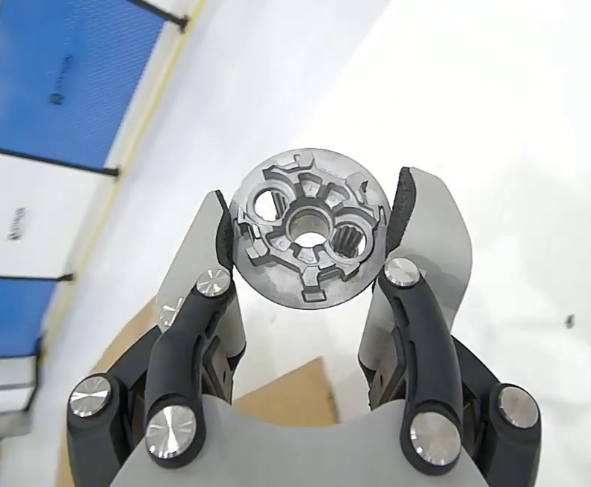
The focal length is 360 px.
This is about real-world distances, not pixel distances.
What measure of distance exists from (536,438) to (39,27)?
2.925 m

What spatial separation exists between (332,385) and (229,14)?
2.226 metres

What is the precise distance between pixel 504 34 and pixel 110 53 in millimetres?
2813

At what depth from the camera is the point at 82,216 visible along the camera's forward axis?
321.7cm

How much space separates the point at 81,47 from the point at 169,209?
125.4cm

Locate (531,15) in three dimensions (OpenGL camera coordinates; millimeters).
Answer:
(181, 174, -234)

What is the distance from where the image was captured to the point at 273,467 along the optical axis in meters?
0.064

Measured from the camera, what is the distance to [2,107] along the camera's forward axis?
232.1 centimetres

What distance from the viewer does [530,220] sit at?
0.774 feet

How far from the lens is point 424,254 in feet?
0.307

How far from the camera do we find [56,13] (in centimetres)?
205.5

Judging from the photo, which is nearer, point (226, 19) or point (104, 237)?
point (226, 19)

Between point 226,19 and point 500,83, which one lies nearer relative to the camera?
point 500,83

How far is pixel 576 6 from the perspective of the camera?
211mm

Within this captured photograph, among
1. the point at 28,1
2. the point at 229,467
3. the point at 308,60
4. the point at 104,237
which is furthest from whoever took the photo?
the point at 104,237

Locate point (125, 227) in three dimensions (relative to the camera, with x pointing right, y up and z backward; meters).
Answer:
(-1.293, 0.128, -2.798)

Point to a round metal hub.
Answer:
(307, 239)

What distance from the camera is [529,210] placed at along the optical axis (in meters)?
0.237
